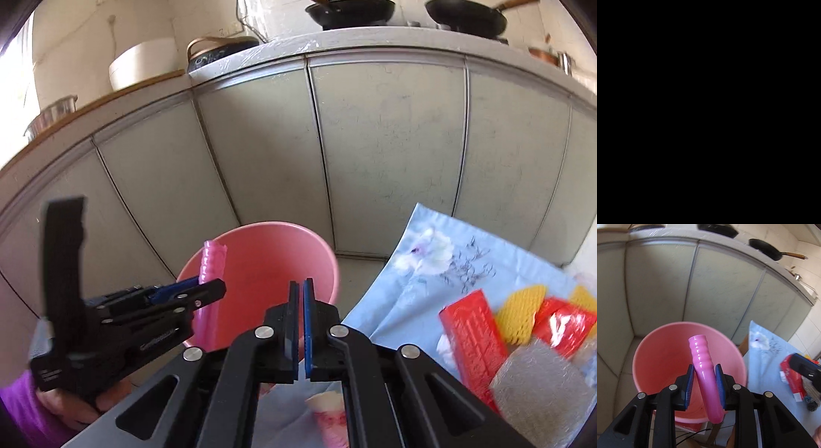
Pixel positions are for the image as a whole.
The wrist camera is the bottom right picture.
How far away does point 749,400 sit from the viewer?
0.200 ft

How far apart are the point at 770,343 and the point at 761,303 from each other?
43.3cm

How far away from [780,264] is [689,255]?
1.165 meters

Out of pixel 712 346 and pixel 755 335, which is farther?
pixel 755 335

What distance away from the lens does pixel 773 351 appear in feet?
0.970

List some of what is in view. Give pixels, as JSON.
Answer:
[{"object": "pink bucket", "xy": [651, 361]}]

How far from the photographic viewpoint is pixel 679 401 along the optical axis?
66 millimetres

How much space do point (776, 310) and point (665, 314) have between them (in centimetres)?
79.5

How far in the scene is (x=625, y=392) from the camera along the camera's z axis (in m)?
0.422

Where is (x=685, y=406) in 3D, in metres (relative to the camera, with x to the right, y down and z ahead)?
(-0.017, 0.051, 0.064)

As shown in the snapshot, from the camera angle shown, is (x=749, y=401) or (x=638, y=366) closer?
(x=749, y=401)

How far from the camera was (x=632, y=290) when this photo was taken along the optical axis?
0.462 meters

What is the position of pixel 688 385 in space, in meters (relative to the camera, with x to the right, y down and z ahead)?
(-0.018, 0.044, 0.087)

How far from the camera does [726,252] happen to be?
1.332 feet

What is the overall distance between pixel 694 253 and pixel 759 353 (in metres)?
0.508

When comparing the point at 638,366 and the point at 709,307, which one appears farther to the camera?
the point at 709,307

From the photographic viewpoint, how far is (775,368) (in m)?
0.251

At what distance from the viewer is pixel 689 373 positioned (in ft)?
0.344
